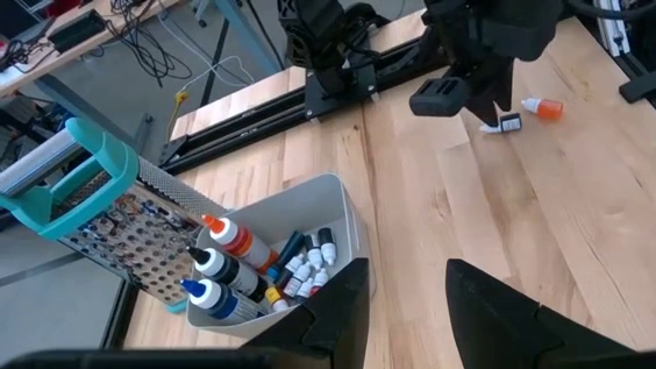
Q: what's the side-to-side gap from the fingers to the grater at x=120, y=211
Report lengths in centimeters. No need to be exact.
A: Left: 28 centimeters.
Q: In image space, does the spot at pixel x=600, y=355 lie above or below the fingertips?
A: Below.
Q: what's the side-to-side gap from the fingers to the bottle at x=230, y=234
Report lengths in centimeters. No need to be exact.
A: Left: 17 centimeters.
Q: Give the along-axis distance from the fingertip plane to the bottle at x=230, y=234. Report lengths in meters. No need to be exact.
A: Roughly 0.29 meters.
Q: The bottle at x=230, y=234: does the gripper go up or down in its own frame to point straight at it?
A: Down.
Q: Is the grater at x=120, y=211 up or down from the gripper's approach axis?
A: Down.
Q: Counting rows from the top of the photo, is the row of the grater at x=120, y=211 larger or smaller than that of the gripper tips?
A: Smaller.
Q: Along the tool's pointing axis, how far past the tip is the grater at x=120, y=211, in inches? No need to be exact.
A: Roughly 11 inches.
